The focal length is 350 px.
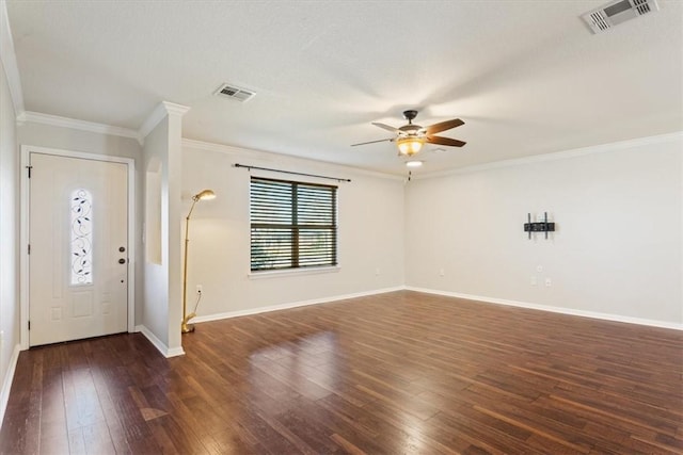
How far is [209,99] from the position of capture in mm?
3461

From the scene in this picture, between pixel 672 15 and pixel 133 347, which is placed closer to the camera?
pixel 672 15

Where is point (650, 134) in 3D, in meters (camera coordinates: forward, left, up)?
(4.70, -4.17, 1.25)

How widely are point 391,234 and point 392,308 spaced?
2.22 m

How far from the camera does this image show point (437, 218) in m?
7.42

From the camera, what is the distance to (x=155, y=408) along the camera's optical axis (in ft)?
8.21

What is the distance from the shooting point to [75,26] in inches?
88.0

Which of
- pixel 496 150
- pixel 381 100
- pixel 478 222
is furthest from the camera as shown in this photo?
pixel 478 222

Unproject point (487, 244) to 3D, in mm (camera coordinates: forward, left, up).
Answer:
(6586, -2753, -323)

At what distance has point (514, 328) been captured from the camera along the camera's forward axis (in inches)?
182

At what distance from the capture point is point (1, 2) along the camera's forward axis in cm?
196

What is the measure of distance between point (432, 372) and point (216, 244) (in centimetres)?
351

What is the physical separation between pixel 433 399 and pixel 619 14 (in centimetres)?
286

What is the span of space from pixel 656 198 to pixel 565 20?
401 cm

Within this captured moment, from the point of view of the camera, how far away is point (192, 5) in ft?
6.69

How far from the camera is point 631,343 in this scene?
3980 millimetres

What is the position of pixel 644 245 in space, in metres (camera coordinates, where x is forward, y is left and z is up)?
(4.89, -4.25, -0.25)

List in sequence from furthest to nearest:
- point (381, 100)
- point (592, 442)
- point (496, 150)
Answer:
1. point (496, 150)
2. point (381, 100)
3. point (592, 442)

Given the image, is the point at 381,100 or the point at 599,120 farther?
the point at 599,120

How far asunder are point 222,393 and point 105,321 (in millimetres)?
2491

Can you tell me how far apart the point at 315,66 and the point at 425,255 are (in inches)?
220

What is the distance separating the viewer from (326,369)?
3.25 metres

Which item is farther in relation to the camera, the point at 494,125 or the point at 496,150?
the point at 496,150
